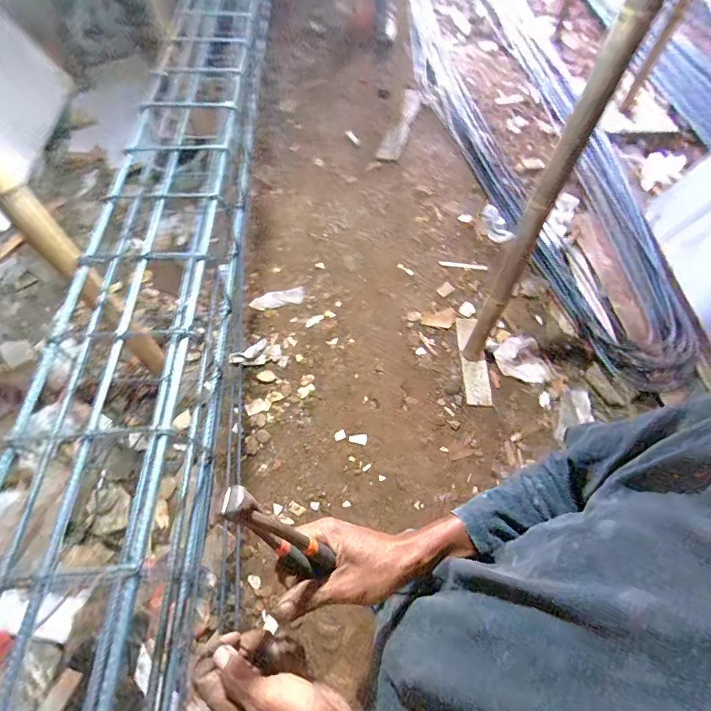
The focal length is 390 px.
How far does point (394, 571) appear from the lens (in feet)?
1.214

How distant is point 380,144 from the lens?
6.528 feet

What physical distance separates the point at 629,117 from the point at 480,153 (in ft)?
2.689

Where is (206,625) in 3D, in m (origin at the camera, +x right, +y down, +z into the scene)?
(-0.435, 0.792, 1.141)

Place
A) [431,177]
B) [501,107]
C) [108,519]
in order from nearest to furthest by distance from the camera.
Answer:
[108,519]
[431,177]
[501,107]

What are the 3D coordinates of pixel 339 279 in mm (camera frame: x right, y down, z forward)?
(-69, -332, 1688)

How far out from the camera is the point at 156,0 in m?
1.738

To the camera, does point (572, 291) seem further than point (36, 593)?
Yes

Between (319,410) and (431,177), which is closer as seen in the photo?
(319,410)

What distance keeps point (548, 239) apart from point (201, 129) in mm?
1418

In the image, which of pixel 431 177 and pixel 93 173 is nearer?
pixel 431 177

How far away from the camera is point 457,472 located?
1321 millimetres

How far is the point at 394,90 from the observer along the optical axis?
2101 millimetres

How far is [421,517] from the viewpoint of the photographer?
1258 millimetres

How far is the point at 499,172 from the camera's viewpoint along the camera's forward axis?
6.173 ft

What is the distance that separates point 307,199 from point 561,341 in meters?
1.297

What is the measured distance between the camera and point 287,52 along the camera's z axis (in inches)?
90.92

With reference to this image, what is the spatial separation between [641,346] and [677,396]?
1.003 ft

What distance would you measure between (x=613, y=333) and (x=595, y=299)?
0.139 meters

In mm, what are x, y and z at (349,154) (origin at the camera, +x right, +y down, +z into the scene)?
(-31, -1021, 1978)

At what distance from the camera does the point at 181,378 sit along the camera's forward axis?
4.891 ft

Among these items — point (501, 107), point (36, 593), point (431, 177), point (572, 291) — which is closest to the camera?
point (36, 593)

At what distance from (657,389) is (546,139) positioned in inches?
54.83
